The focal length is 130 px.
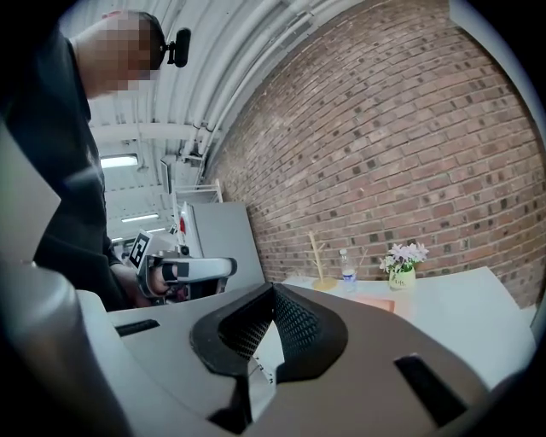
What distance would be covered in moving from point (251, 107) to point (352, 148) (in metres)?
1.138

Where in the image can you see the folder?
(372, 303)

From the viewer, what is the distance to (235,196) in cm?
153.2

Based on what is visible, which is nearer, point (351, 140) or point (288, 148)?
point (351, 140)

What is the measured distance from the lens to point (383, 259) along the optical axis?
0.469m

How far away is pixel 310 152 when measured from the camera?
742 mm

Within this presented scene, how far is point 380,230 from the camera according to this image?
0.529 m

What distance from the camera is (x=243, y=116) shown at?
3.895 feet

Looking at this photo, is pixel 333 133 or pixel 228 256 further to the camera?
pixel 228 256

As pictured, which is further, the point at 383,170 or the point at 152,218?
the point at 152,218

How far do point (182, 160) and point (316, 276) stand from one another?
96.32 inches

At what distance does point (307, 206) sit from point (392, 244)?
528 millimetres

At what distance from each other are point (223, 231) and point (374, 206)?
1.063 metres

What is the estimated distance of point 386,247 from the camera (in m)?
0.511

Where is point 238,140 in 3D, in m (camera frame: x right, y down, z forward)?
(-0.394, -0.918, 1.321)

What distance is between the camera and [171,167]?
1833mm

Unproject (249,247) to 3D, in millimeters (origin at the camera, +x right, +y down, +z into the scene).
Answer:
(-218, 263, 1185)

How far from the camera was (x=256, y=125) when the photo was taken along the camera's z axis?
3.482 ft
